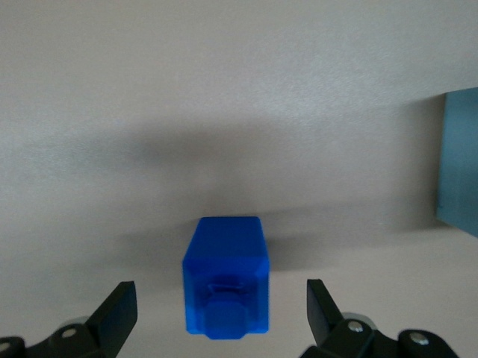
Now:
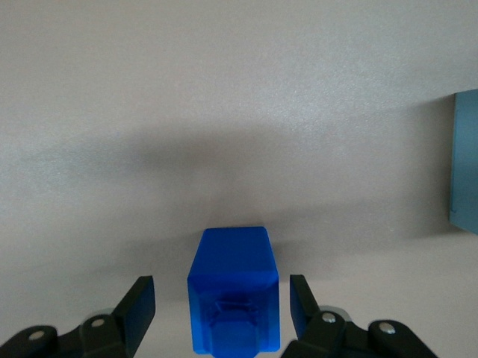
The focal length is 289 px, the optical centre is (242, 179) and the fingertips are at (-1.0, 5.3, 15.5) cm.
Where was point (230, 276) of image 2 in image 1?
[223, 260]
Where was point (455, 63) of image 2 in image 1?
[446, 64]
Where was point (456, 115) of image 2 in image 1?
[446, 115]
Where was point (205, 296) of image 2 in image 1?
[198, 278]
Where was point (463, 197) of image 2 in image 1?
[450, 194]
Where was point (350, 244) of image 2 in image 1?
[340, 236]
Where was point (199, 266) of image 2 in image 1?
[193, 251]
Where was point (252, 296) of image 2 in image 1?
[243, 279]
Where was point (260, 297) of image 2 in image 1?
[250, 280]
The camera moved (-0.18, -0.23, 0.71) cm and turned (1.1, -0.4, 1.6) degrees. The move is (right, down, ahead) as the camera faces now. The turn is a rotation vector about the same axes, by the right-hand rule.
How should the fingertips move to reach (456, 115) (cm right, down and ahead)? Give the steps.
In image 1: (446, 115)
Lens distortion: small
Without the rotation = (446, 115) rotated by (-1.1, 0.4, -1.6) degrees = (446, 115)
Parallax in x = 446 - 456 = -10 px
Pixels from centre = 446 - 242 = 204 px
Depth = (focal length * move right - pixels from centre * move ahead) / parallax = (289 * (-0.18) - 204 * 0.71) / (-10) = (-52.02 - 144.84) / (-10) = -196.86 / (-10) = 19.7 cm
Right of the camera ≈ 14.8 cm
Down from the camera ≈ -4.4 cm
Offset = (right, down, depth) - fingertips = (14.8, -4.4, 19.7) - (-1.0, 5.3, 15.5) = (15.8, -9.7, 4.2) cm
Would closing now pinch that exact spot? no
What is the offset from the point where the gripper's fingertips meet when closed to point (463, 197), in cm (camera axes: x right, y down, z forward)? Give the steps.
In image 1: (450, 194)
Lens distortion: small
Without the rotation = (450, 194) rotated by (-1.1, 0.4, -1.6) degrees = (454, 194)
Parallax in x = 454 - 463 = -9 px, too small to triangulate
Depth ≈ 18.9 cm
Right of the camera ≈ 14.7 cm
Down from the camera ≈ 1.2 cm
Offset = (right, down, depth) - fingertips = (14.7, 1.2, 18.9) - (-1.0, 5.3, 15.5) = (15.7, -4.1, 3.4) cm
Would closing now pinch that exact spot? no
